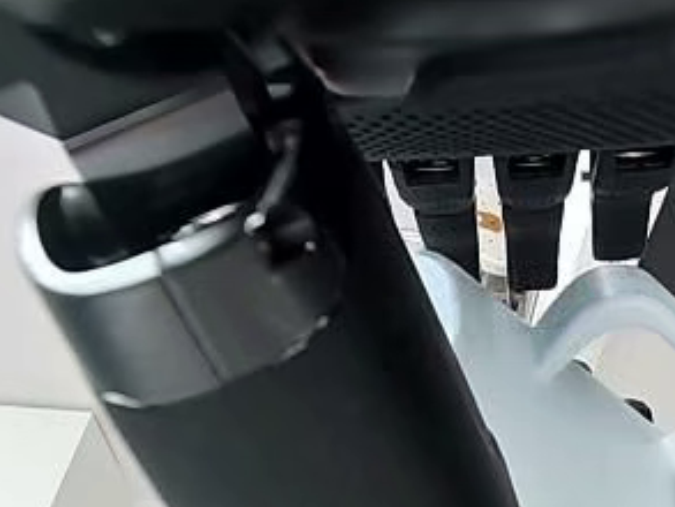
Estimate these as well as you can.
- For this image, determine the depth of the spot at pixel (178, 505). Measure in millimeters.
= 67
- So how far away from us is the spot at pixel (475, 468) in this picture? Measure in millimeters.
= 70
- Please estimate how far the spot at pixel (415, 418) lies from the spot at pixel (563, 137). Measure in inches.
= 1.6
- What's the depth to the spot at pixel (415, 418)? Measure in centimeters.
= 6.5
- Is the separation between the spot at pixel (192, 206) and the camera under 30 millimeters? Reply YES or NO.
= NO
